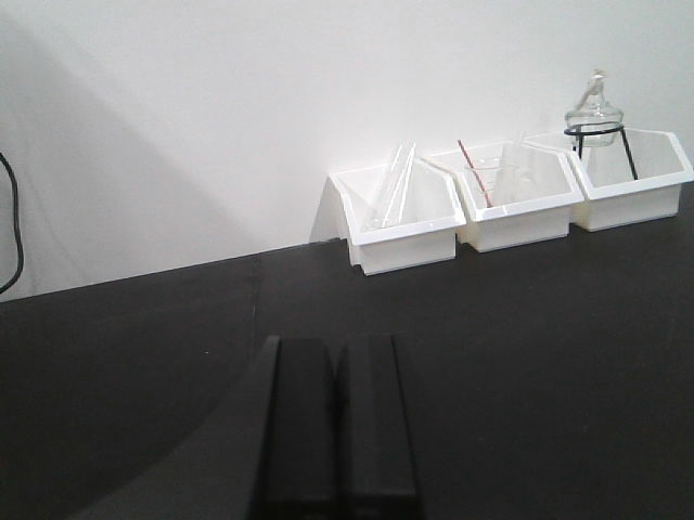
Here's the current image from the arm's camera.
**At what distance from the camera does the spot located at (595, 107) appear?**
~75.3 cm

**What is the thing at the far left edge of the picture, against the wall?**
It is a thin, dark, curved cable.

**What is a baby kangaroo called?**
A joey

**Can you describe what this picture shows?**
Three white plastic bins holding rods and clear glassware sit in a row on a dark table against a pale wall, with a dark gripper in the foreground.

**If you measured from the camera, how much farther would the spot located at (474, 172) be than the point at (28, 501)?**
~48.1 cm

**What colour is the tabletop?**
The tabletop is black.

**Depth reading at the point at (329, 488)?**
~7.5 cm

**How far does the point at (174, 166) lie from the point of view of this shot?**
~84.4 cm

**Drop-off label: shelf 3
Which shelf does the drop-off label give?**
Shelf 3

